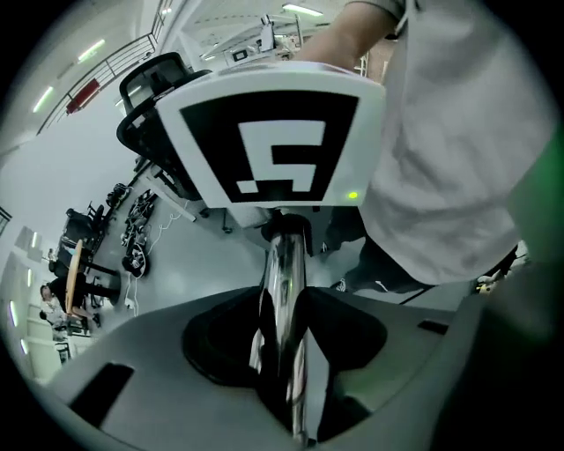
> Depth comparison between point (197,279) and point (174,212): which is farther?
point (174,212)
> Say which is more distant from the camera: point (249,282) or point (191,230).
point (191,230)
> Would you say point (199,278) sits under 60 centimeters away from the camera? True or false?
False.
